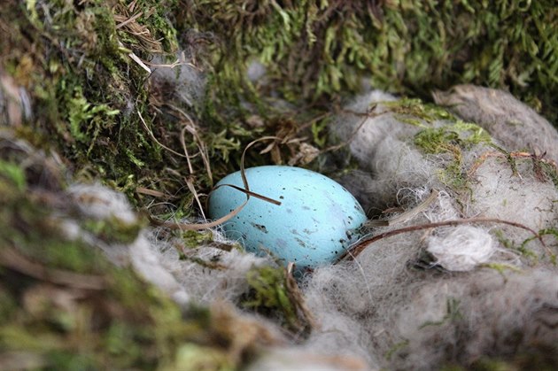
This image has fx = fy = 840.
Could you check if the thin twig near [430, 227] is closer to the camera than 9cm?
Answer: no
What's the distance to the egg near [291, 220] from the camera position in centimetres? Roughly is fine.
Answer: Seen from the camera, the egg near [291, 220] lies at a depth of 14cm.
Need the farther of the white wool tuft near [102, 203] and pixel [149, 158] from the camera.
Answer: Looking at the white wool tuft near [102, 203] and pixel [149, 158], the one further back is pixel [149, 158].
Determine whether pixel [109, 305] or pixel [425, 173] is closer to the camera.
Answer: In the comparison between pixel [109, 305] and pixel [425, 173], the closer to the camera is pixel [109, 305].
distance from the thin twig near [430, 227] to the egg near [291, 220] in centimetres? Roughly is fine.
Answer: The egg near [291, 220] lies at a distance from the thin twig near [430, 227] of about 2cm.
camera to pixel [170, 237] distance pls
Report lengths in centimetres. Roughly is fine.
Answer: Pixel [170, 237] appears at a camera distance of 13cm.
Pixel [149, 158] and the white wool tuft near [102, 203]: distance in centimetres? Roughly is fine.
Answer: The real-world distance between pixel [149, 158] and the white wool tuft near [102, 203] is approximately 3cm.
